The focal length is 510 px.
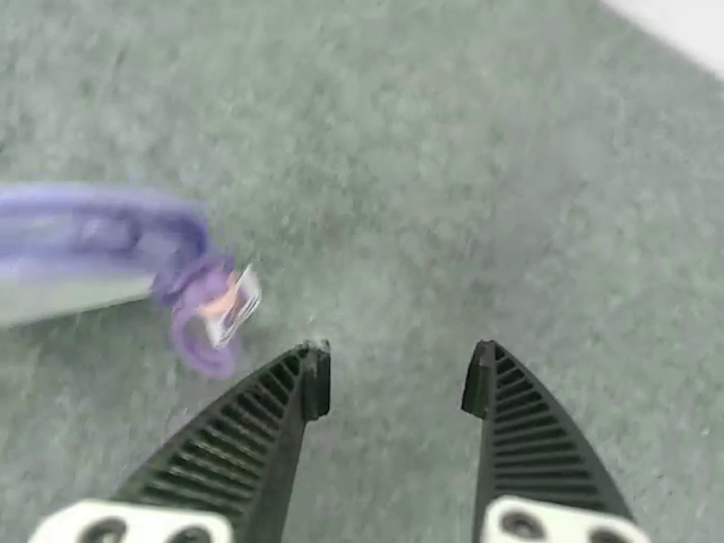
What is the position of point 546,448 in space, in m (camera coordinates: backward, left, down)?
(-0.094, -0.032, 0.032)

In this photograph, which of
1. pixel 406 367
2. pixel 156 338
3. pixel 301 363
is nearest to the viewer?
pixel 301 363

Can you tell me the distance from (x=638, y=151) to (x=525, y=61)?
11.8cm

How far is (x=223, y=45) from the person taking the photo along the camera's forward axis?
330mm

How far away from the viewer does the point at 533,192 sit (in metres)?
0.379

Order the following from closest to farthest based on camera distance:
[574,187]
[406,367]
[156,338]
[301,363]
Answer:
[301,363] < [156,338] < [406,367] < [574,187]

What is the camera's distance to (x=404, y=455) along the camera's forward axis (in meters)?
0.322

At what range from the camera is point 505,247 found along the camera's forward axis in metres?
0.365

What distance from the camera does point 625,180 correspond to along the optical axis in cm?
40.5

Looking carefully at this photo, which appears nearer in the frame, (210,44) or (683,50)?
(210,44)

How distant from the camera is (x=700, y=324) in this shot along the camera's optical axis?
0.405 meters

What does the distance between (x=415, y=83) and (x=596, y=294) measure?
20.5 cm

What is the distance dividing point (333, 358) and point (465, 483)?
0.119m

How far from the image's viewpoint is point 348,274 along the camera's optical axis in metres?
0.330

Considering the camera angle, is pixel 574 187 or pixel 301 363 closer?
pixel 301 363

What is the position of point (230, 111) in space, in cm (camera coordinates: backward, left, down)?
(-32.4, 9.1, -10.2)

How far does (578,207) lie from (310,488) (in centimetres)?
27.6

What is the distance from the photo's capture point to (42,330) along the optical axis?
0.277 m

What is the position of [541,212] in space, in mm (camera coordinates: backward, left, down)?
(-379, -125, -45)

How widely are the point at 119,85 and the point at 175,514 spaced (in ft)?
1.005

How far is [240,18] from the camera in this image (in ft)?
1.103

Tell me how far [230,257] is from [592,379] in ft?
0.874

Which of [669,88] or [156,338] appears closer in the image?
[156,338]
